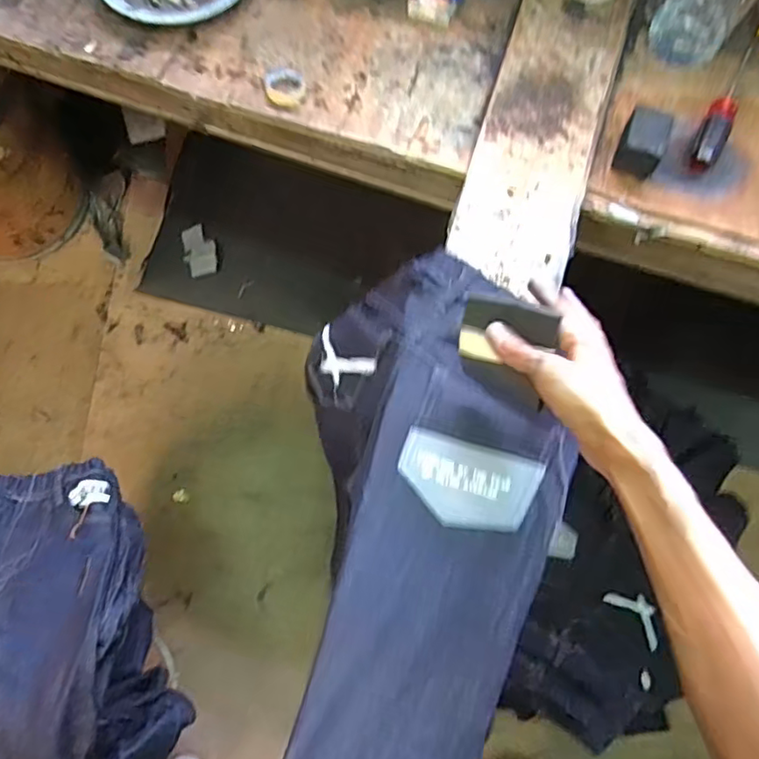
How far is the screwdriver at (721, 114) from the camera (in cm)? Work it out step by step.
Edge pixels: (754, 41), (690, 170)
Actual size across the view ≈ 17.1 cm
Size in pixels = √((754 - 690)² + (170 - 41)²) = 144 px
Focal length ≈ 610 px
Distance = focal length × actual size / size in pixels = 610 × 17.1 / 144 = 72.4 cm
